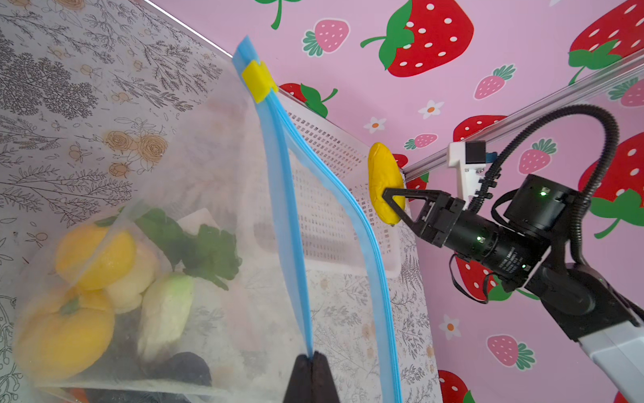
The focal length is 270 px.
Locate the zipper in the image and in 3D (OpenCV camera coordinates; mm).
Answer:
(292, 229), at (-13, 12, 114)

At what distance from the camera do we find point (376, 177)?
42.8cm

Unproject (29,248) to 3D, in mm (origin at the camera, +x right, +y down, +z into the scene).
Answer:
(-302, 45, 263)

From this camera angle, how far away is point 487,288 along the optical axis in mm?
736

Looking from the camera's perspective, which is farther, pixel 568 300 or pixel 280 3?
pixel 280 3

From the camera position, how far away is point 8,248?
9.99 inches

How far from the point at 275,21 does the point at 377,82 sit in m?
0.268

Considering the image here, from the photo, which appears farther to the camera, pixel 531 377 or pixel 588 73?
pixel 588 73

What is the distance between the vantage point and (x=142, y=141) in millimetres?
377

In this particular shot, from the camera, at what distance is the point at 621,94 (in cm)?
65.5

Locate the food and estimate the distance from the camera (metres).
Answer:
(97, 258), 0.236 metres

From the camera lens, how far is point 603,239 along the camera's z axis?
1.981 ft

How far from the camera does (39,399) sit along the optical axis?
0.232 meters

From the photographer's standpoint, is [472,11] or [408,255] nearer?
[472,11]

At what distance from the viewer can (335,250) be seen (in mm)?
579

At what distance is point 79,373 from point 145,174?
23.3 centimetres

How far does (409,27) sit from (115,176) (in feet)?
1.885

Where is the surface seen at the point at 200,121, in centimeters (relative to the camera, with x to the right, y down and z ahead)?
(-20.1, -12.1, 44.3)

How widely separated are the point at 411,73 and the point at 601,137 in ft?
1.511
